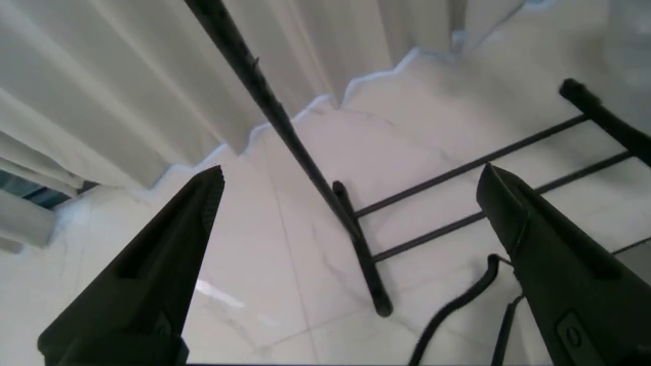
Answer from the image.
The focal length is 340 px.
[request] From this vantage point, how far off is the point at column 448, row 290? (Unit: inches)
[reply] Approximately 30.1 inches.
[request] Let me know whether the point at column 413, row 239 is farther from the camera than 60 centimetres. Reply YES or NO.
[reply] YES.
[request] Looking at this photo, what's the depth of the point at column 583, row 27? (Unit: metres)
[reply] I'd estimate 1.049 metres.
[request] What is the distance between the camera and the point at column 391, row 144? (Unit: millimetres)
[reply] Roughly 1048 millimetres.
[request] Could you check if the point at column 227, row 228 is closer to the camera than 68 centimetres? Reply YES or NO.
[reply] NO.
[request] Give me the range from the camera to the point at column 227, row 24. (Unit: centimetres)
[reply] I'd say 38.8 centimetres.
